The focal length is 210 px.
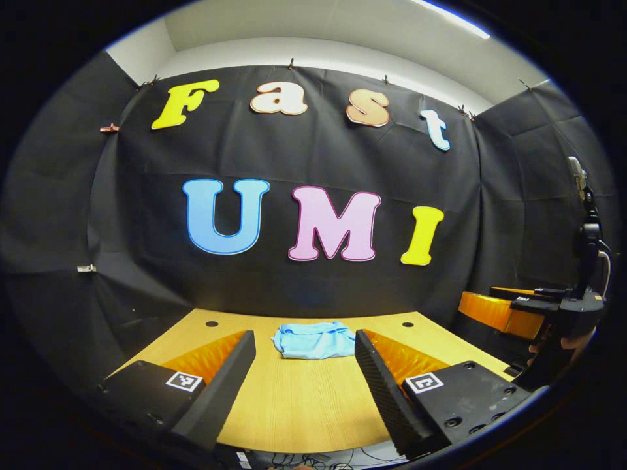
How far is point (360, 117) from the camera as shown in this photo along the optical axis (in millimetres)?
798

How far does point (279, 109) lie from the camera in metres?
0.749

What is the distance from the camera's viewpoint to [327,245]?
0.807 metres

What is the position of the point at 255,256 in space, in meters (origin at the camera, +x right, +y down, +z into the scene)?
(-0.220, 0.093, 0.770)

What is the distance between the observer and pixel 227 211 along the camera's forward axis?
727mm

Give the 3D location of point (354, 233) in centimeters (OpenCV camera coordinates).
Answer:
(16.0, -0.8, 82.2)

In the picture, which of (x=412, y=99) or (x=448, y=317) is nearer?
(x=412, y=99)

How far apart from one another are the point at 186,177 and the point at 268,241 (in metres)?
0.438

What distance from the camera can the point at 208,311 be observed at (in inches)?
31.89

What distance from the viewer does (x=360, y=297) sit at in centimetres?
88.1

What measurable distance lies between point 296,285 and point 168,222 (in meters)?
0.593

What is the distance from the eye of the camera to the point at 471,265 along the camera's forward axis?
2.897 ft

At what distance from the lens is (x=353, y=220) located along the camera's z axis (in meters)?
0.817

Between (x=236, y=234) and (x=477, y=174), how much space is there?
123.3cm

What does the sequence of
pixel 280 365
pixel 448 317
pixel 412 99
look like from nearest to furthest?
pixel 280 365, pixel 412 99, pixel 448 317

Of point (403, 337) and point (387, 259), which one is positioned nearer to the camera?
point (403, 337)

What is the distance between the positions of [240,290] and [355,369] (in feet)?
1.834

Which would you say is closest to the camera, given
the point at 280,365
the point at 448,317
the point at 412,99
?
the point at 280,365

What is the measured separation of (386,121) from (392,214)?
0.503 m

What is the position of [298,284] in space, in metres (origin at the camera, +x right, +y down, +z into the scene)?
(-0.062, 0.227, 0.825)

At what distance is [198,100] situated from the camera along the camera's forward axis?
65.9 cm

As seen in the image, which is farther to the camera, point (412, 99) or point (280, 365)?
point (412, 99)

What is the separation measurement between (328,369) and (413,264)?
2.097 ft
